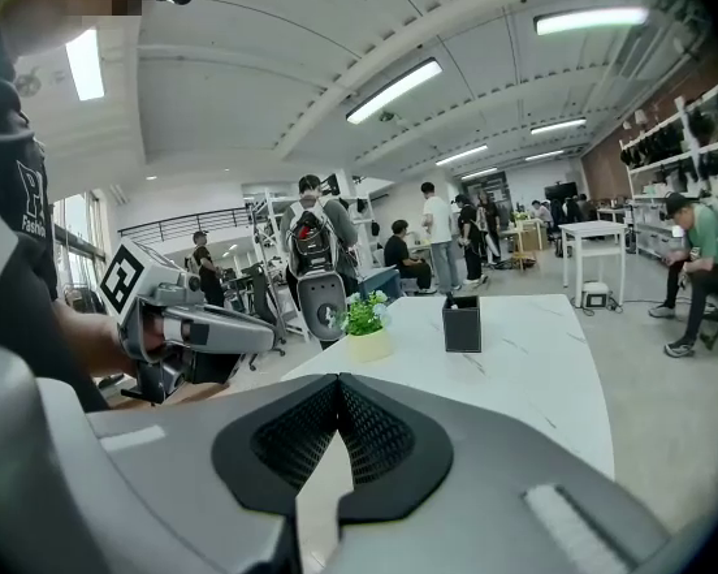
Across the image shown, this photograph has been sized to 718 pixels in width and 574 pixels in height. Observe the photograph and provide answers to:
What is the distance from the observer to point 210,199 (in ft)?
20.888

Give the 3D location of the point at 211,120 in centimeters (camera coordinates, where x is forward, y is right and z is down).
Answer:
(146.9, -167.1, -194.0)

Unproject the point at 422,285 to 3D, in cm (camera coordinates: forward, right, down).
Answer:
(327.2, 106.7, -1.9)

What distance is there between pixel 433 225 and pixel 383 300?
272.9 centimetres

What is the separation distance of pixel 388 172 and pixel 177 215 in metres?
7.856

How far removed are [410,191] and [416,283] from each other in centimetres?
335.4

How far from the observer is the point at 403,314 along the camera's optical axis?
80.0 cm

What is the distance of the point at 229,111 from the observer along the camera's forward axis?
1.475 meters

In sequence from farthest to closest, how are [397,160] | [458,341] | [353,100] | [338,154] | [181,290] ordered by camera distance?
1. [397,160]
2. [338,154]
3. [353,100]
4. [458,341]
5. [181,290]

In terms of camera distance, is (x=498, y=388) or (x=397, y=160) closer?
(x=498, y=388)

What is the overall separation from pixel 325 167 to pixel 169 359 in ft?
13.414

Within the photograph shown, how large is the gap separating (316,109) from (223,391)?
338.1cm

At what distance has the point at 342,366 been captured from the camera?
1.759ft

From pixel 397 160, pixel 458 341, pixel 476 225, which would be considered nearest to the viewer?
pixel 458 341

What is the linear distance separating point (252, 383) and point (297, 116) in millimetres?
3287

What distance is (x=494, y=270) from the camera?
11.411ft

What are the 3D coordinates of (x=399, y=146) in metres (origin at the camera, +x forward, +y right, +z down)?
(3.323, 0.847, -2.725)

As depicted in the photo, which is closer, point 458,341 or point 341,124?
point 458,341

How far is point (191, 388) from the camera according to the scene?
1558 mm

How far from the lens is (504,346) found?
433mm

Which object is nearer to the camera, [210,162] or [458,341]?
[458,341]

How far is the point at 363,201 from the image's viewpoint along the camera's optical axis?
3257 mm

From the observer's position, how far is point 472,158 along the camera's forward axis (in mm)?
4846
